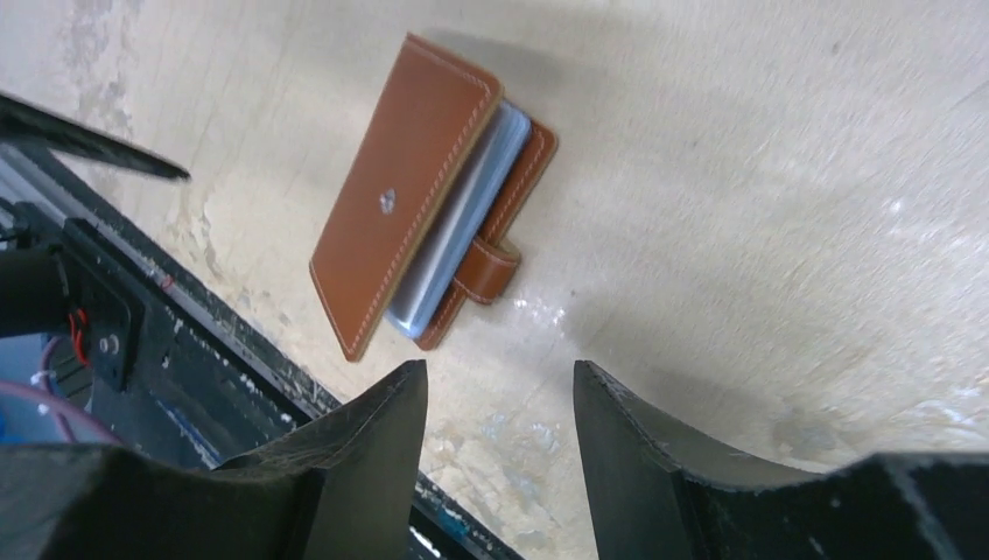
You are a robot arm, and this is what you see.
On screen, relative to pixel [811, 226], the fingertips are lower.
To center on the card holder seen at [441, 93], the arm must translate left.
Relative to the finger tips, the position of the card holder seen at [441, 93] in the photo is higher.
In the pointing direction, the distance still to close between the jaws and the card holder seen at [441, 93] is 2.9 inches.
